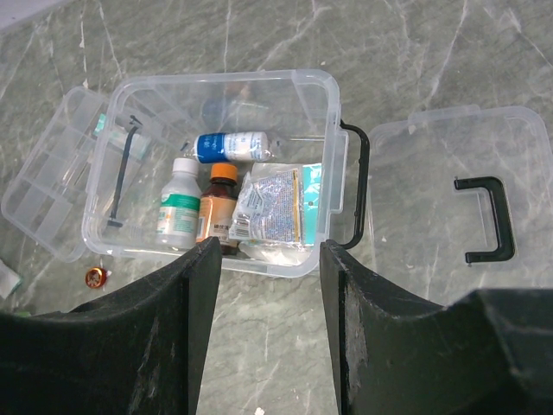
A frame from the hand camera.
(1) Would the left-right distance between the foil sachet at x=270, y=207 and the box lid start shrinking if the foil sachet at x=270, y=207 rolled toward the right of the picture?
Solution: yes
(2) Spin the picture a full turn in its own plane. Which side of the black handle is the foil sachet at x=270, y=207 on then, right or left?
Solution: left
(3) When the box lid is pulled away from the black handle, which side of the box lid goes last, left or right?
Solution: right
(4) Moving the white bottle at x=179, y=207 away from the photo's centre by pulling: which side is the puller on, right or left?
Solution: left
